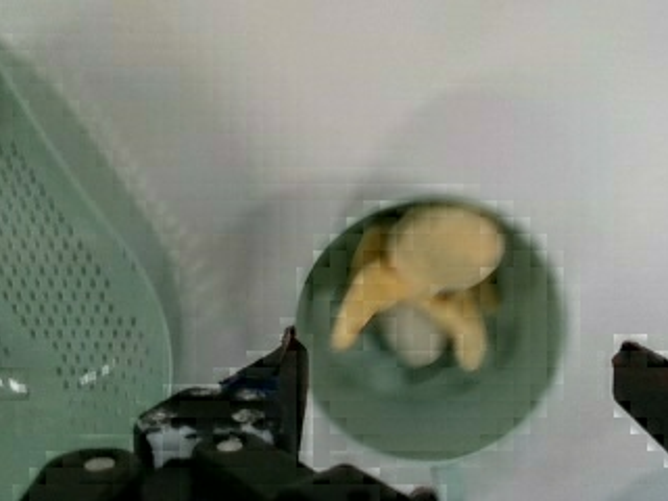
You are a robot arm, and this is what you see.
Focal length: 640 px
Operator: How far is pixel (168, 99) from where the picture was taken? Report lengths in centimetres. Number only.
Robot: 34.1
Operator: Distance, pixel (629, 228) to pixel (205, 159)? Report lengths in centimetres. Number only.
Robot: 22.5
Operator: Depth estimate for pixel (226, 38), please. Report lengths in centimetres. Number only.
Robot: 33.9
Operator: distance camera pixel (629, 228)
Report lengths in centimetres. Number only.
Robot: 33.7
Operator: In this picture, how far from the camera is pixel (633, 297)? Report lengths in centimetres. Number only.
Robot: 33.9
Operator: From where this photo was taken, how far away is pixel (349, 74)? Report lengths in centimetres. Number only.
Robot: 33.7
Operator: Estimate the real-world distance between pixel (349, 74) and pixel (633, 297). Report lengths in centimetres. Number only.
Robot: 18.9
